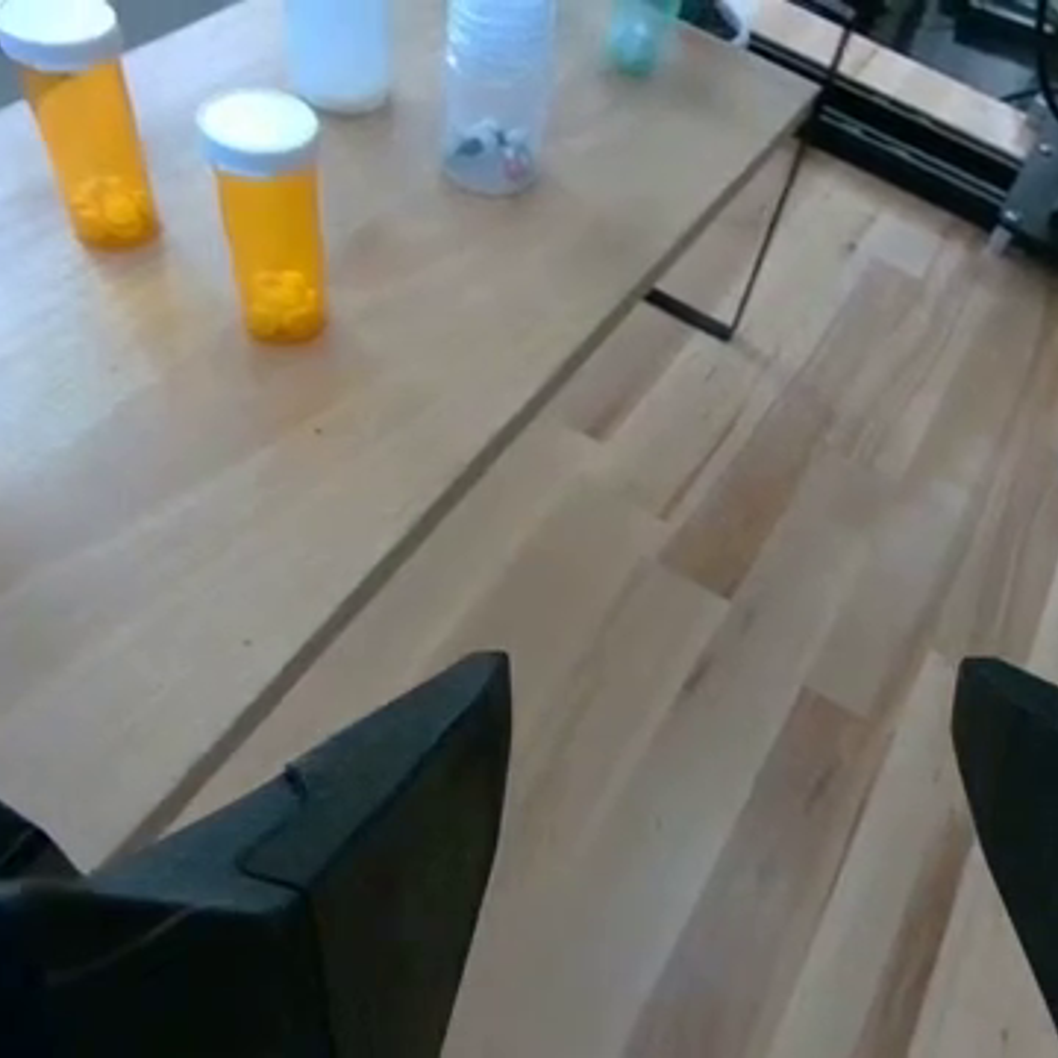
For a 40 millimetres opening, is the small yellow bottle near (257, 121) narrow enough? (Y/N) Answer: Y.
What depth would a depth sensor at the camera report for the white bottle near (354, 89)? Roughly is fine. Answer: 322 millimetres.
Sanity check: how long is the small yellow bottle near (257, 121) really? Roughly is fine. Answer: 63 millimetres.
